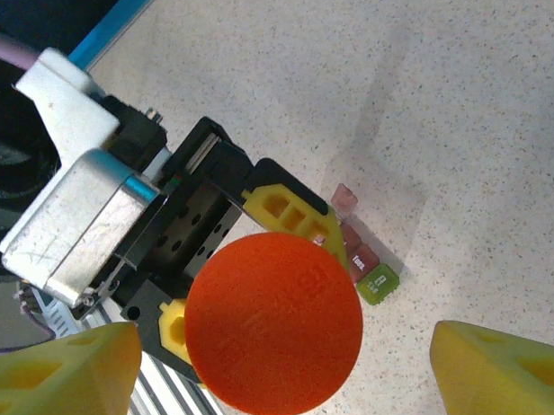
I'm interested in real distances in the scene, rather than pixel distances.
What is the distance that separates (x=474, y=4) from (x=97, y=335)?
516 millimetres

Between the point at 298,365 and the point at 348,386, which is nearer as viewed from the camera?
the point at 298,365

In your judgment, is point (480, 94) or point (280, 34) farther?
point (280, 34)

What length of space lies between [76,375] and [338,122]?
414 millimetres

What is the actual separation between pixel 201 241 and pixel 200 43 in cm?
43.7

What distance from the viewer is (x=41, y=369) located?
0.071 metres

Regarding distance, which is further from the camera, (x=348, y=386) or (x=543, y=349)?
(x=348, y=386)

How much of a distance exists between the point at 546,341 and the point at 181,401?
1.315 ft

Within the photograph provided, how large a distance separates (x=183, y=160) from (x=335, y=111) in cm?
31.8

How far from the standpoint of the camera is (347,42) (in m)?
0.458

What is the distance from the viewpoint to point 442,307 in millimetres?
362

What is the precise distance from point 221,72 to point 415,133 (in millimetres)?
284

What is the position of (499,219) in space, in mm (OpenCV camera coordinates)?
(232, 13, 363)

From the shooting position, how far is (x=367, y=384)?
0.368 meters

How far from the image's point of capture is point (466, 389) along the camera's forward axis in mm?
77

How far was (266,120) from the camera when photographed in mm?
471

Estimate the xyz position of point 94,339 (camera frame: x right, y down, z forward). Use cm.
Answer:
(-4.1, 3.0, 7.9)

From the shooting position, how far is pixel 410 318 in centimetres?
36.9

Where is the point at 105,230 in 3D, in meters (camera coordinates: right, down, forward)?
(-0.047, 0.006, 0.097)

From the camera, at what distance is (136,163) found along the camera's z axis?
110mm

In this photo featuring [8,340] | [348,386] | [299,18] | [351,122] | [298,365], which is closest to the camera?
[298,365]

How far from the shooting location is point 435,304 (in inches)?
14.37

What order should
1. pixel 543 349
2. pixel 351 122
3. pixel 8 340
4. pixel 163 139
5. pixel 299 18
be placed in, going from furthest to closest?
pixel 8 340
pixel 299 18
pixel 351 122
pixel 163 139
pixel 543 349
